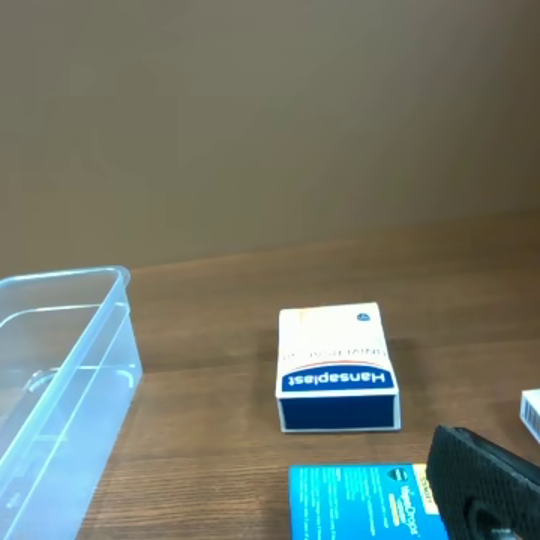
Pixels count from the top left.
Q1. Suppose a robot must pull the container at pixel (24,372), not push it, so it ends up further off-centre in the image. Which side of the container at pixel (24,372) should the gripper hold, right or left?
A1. left

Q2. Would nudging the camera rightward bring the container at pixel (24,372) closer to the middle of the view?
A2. no

